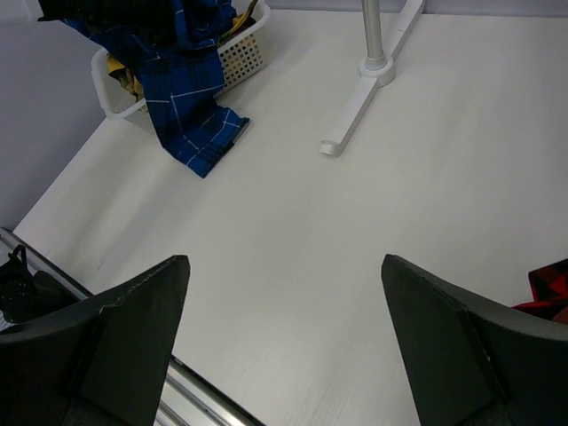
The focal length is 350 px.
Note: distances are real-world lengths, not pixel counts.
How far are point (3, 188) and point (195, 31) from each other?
53.6 cm

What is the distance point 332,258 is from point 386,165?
161 mm

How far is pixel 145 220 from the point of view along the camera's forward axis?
611 millimetres

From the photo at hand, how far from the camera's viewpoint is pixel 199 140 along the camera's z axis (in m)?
0.640

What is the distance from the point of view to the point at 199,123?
64.3 cm

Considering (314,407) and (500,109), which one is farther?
(500,109)

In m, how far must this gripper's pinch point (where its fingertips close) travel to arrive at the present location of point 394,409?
0.310

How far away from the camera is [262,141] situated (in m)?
0.608

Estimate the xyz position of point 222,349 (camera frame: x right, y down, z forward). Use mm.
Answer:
(-87, 176, 459)

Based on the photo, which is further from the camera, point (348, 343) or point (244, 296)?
point (244, 296)

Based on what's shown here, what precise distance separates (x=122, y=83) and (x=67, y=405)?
690 millimetres

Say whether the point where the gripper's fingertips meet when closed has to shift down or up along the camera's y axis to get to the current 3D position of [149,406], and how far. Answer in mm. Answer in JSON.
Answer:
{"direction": "down", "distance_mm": 41}

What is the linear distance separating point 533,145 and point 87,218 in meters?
0.747

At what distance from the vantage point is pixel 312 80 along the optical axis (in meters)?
0.638

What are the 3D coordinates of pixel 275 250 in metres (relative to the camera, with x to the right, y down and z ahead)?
(-0.017, 0.049, 0.501)

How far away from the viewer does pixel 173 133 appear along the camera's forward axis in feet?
2.007

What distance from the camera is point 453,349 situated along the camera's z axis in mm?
88

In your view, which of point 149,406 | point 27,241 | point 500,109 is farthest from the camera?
point 27,241

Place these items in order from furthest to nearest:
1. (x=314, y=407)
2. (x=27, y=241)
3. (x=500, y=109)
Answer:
(x=27, y=241)
(x=500, y=109)
(x=314, y=407)

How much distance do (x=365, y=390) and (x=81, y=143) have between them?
812 millimetres

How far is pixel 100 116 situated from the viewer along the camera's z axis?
0.835 m

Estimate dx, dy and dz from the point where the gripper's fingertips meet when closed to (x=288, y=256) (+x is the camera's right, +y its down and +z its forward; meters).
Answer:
(0.004, 0.037, 0.340)

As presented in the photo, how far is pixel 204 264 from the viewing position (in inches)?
20.83

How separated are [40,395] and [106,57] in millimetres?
783

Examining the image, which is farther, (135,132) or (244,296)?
(135,132)

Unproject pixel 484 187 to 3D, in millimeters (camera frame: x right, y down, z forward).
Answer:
(254, -38, 446)

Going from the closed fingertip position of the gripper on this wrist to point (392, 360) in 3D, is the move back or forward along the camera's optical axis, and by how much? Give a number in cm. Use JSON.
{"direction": "forward", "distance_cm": 24.0}
